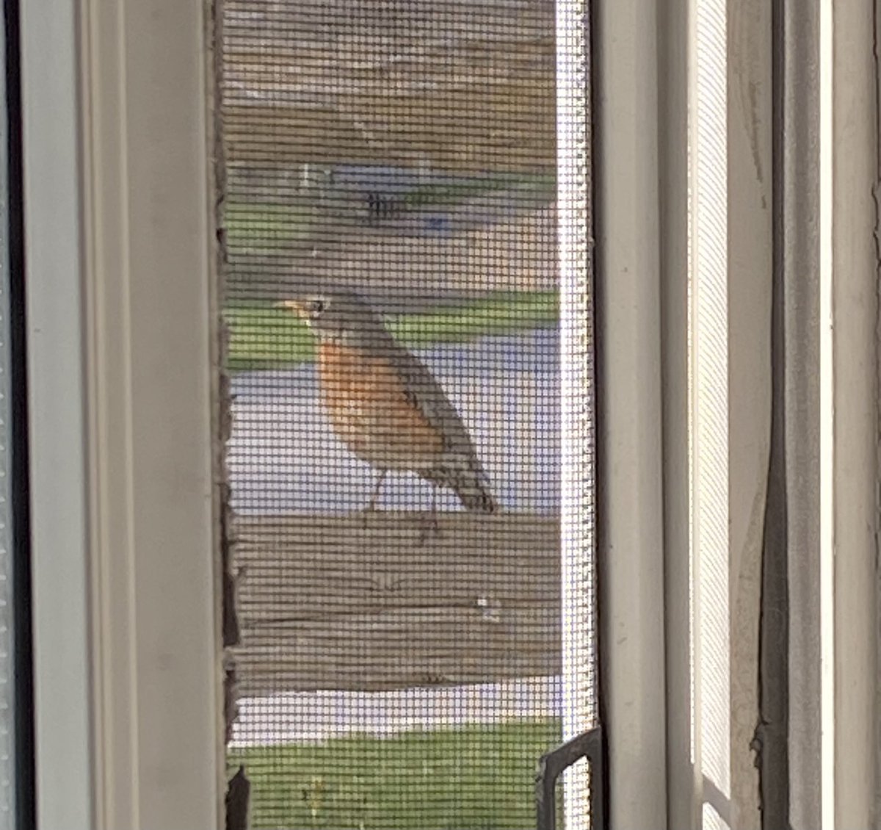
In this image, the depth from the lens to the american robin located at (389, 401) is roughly 1.47 m.
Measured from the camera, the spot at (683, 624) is 1.53 m away.
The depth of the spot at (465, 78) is 1.48 m.
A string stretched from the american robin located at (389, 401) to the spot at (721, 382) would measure 0.26 m.
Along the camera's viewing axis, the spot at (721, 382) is 1.47 m out.
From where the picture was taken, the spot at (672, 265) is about 1.52 m away.
